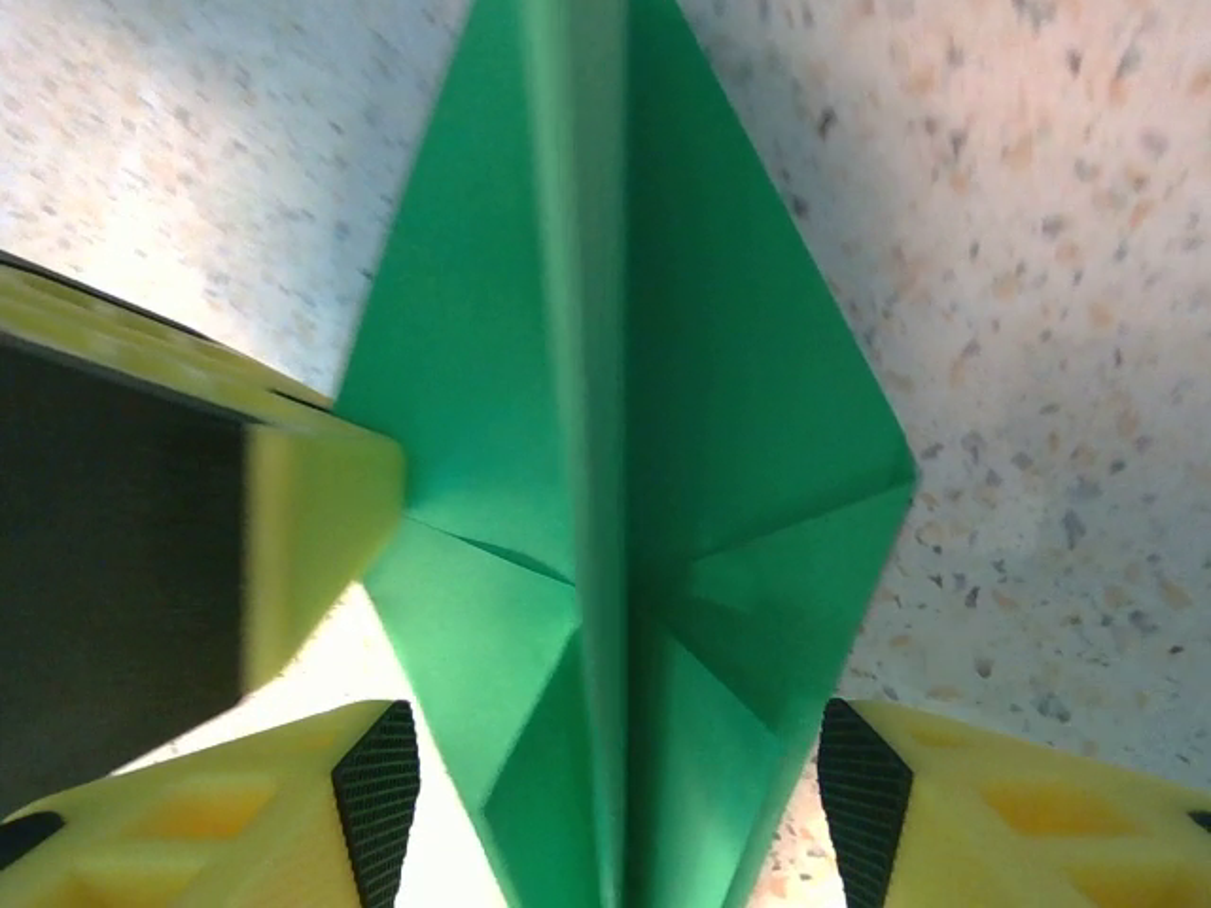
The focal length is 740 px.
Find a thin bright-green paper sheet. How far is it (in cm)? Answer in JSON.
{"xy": [646, 292], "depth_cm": 10.8}
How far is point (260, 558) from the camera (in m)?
0.09
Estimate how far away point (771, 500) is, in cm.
10.5
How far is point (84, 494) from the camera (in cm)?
7.5
